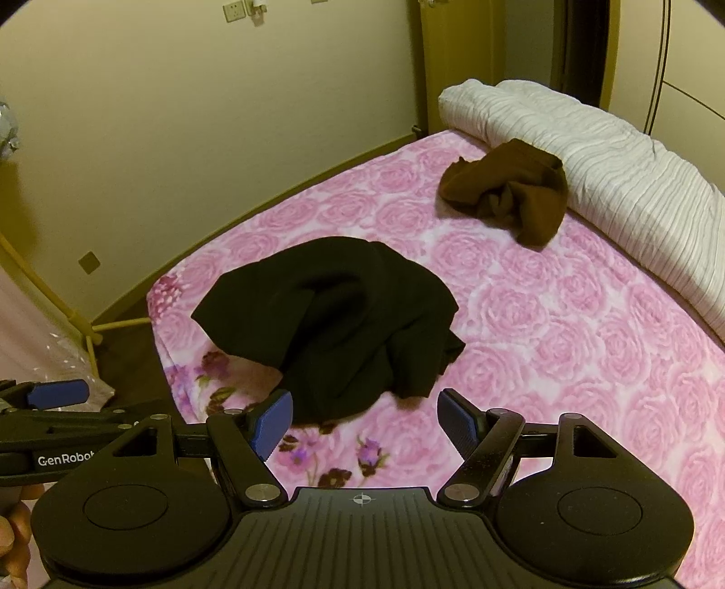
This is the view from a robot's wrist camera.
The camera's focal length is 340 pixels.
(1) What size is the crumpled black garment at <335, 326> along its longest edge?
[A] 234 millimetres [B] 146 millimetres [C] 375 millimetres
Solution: [C] 375 millimetres
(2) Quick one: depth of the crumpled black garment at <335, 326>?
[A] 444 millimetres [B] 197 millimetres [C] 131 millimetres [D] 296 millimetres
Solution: [A] 444 millimetres
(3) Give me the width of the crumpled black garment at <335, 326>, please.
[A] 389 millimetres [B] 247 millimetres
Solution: [B] 247 millimetres
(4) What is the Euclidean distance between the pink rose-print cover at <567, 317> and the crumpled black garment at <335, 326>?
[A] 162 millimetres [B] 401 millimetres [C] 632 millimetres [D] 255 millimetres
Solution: [B] 401 millimetres
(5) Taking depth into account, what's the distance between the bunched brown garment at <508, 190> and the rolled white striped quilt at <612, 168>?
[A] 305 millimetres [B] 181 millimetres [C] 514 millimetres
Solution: [A] 305 millimetres
